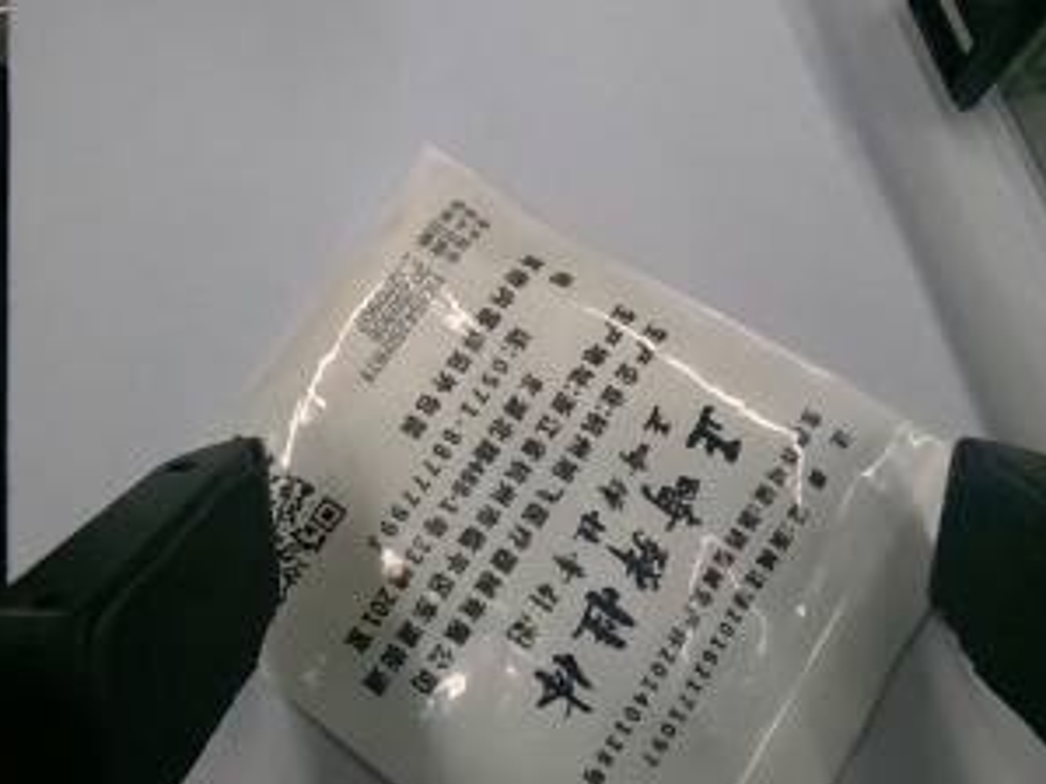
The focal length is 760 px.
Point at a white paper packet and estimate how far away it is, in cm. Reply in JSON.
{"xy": [603, 512], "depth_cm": 10.4}
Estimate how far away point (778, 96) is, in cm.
12.5
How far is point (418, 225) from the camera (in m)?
0.12
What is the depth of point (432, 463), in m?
0.11
